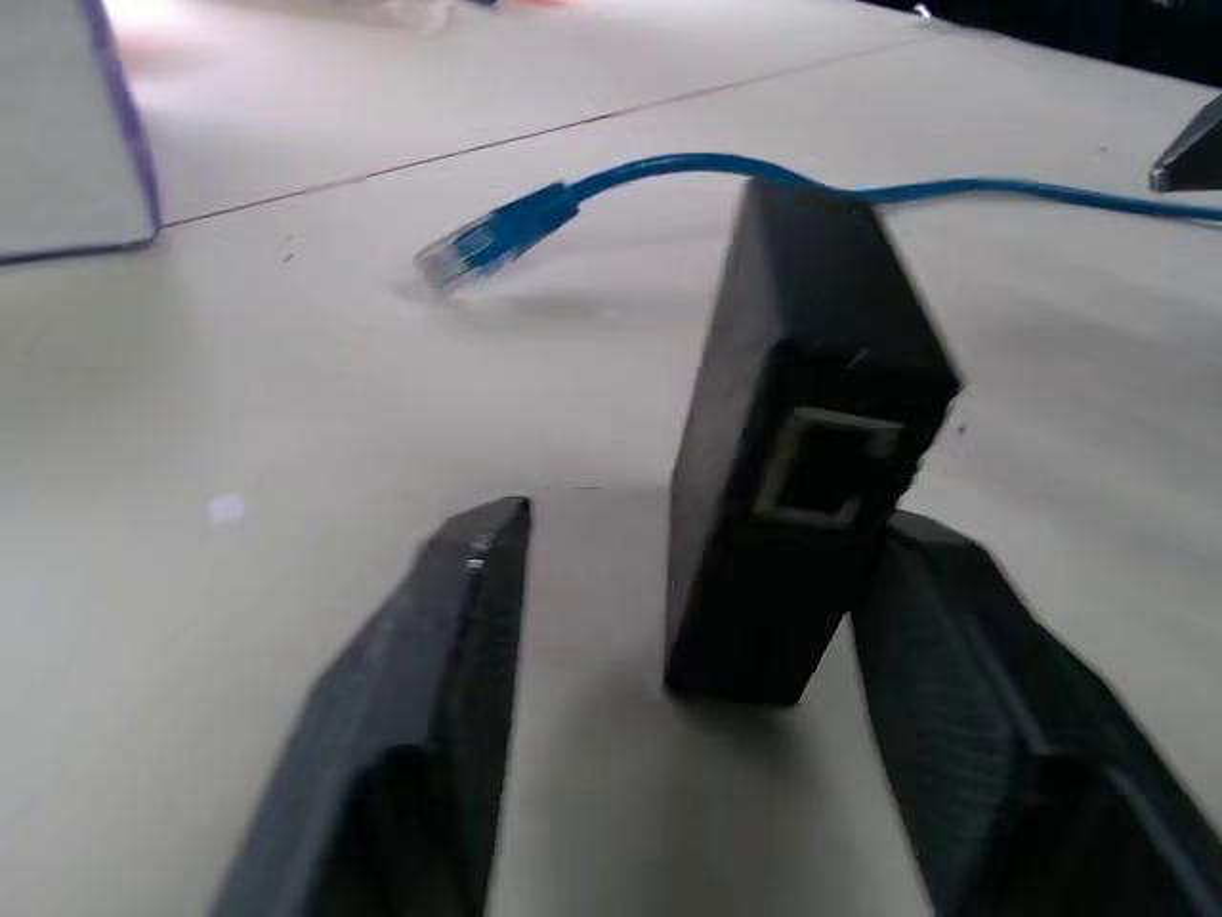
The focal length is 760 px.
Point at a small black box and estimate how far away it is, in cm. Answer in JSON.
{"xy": [825, 383], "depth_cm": 7.4}
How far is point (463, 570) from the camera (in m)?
0.077
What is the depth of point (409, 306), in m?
0.175
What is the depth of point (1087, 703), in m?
0.063
